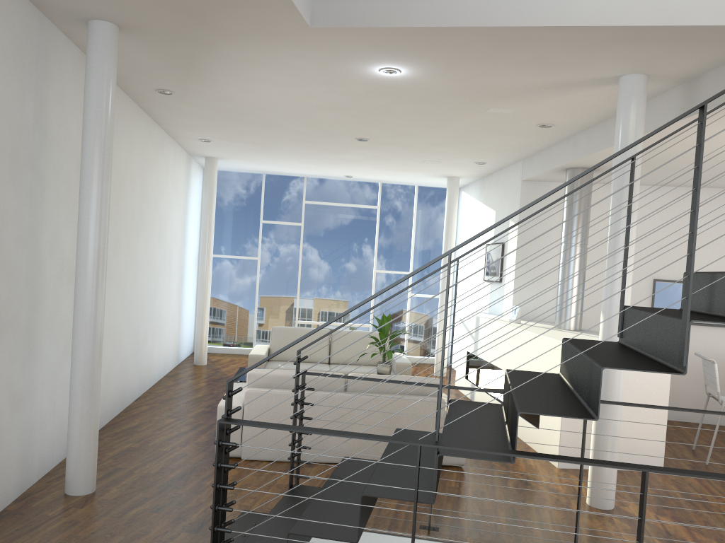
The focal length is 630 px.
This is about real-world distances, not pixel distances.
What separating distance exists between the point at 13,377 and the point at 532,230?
4.66m

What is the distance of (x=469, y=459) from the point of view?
426cm

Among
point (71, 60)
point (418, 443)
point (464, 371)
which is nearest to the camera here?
point (418, 443)

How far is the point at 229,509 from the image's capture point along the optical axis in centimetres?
215

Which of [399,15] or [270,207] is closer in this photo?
[399,15]

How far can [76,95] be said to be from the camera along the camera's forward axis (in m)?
3.59

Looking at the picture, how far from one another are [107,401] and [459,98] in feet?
10.7

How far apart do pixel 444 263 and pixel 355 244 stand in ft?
4.76

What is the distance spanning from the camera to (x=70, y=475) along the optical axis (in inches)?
126

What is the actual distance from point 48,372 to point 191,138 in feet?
10.8

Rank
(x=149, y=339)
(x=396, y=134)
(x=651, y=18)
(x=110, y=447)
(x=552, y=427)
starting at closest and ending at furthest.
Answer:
(x=651, y=18)
(x=110, y=447)
(x=552, y=427)
(x=396, y=134)
(x=149, y=339)

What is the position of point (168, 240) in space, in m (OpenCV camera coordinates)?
(-1.95, -0.48, 6.31)

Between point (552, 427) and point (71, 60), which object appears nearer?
point (71, 60)

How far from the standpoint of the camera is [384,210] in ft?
27.8

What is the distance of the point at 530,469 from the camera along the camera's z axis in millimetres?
4124

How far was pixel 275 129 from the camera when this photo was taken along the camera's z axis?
5.46 metres

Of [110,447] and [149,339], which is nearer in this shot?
[110,447]

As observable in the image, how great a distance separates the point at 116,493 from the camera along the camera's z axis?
3274 millimetres

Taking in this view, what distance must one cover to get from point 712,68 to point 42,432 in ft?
13.3

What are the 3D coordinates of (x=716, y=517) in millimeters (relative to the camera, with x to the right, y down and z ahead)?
(1967, 1274, 3484)

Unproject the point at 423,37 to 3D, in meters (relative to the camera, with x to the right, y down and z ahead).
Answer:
(0.30, -1.23, 3.08)

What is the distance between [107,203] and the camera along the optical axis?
3.21 m

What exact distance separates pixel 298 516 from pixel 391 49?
2345 mm
